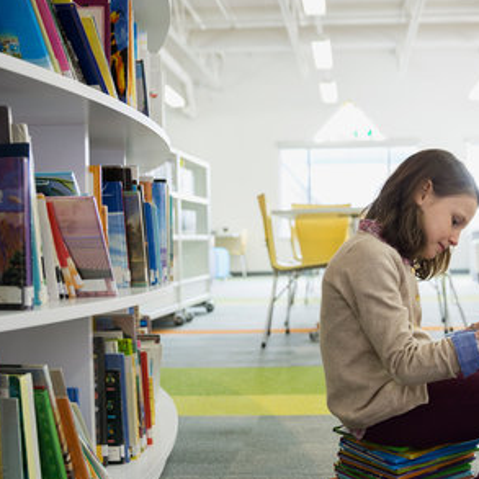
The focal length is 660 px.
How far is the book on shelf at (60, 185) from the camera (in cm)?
127.5
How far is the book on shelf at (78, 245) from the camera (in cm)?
123.1
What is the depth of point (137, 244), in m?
1.55
